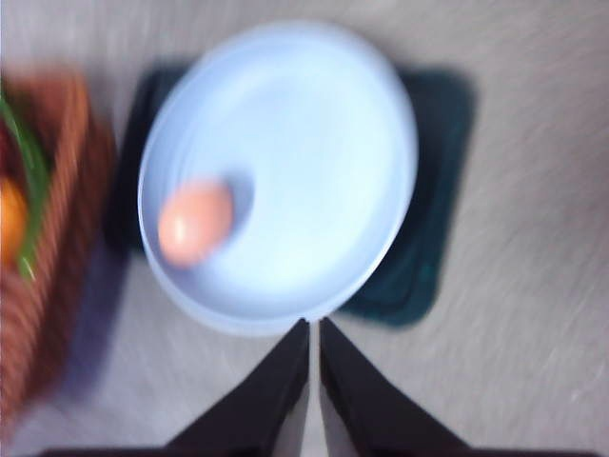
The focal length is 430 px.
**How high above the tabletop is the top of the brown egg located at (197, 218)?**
Its top is 4.3 cm up.

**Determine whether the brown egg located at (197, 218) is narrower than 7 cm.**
Yes

